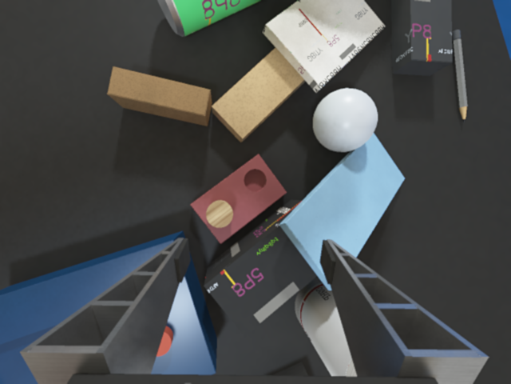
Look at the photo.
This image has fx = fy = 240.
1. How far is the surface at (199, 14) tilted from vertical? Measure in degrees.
17
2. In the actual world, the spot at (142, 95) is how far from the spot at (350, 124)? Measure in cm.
17
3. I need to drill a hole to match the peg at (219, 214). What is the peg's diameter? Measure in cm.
2
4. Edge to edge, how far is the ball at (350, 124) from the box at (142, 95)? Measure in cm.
10
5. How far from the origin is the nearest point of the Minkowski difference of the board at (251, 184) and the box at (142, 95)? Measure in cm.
5
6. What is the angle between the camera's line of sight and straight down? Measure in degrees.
8
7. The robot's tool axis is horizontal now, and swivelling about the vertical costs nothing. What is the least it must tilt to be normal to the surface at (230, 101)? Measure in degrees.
90
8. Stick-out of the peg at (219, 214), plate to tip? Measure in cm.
2
